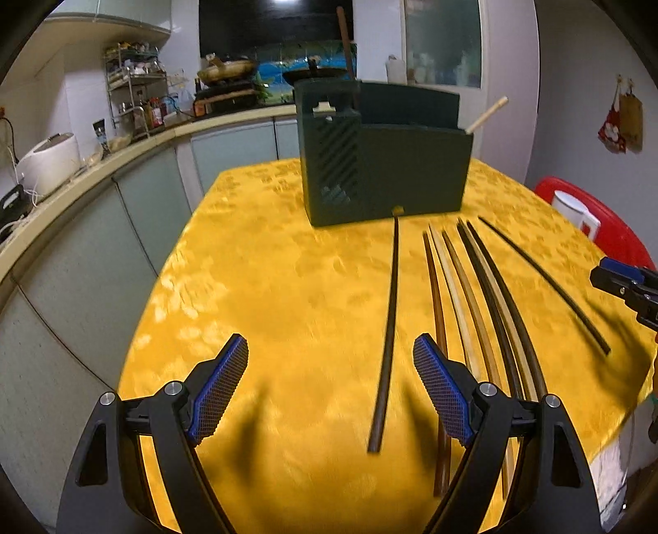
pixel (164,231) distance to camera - 31.5 inches
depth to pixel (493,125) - 26.8 inches
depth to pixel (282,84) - 46.2 inches
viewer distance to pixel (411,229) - 11.1 inches
